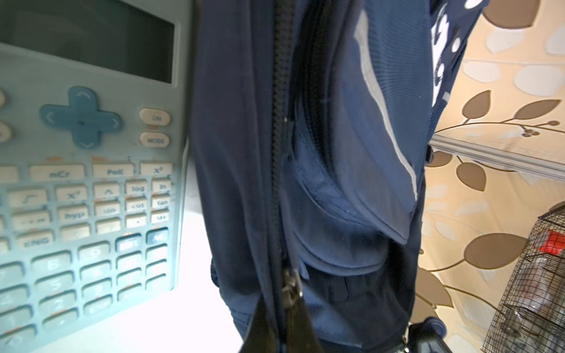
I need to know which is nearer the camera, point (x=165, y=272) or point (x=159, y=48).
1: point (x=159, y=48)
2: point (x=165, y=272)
1
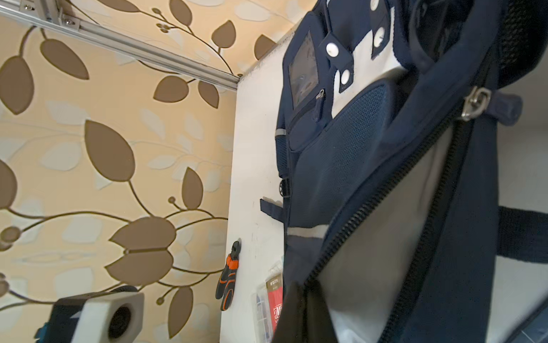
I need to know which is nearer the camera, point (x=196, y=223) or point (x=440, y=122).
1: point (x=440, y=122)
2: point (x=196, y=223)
1
